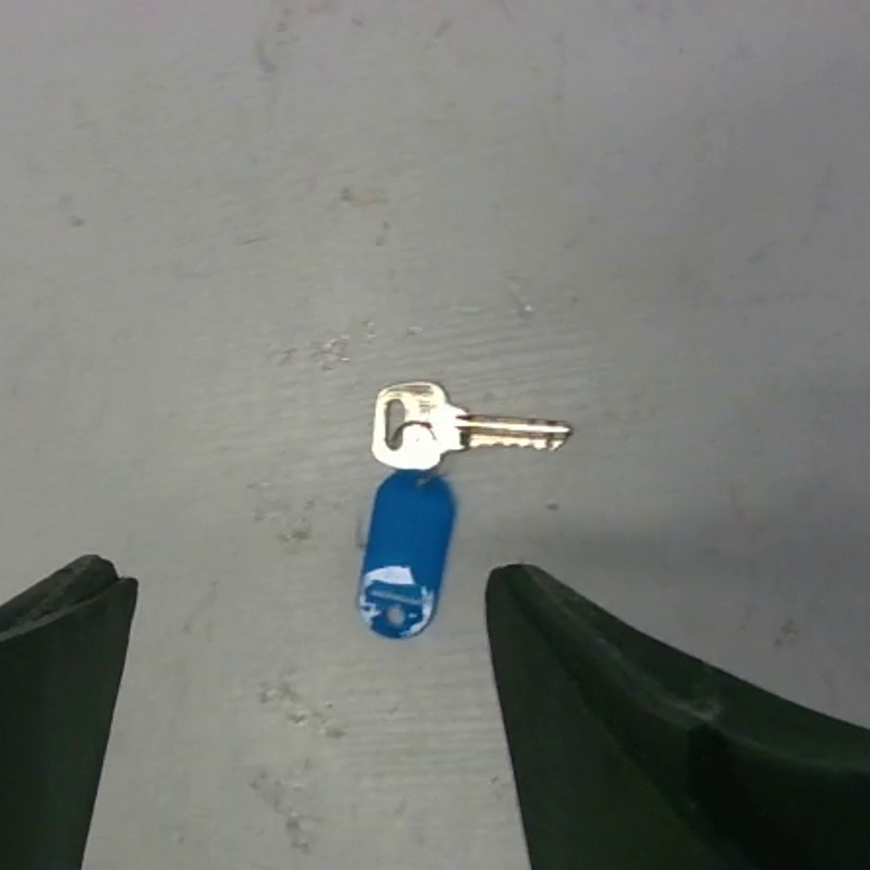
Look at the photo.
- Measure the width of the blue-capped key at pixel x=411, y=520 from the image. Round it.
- I'd say 2 cm.
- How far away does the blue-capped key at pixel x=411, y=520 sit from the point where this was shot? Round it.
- 24 cm from the camera.
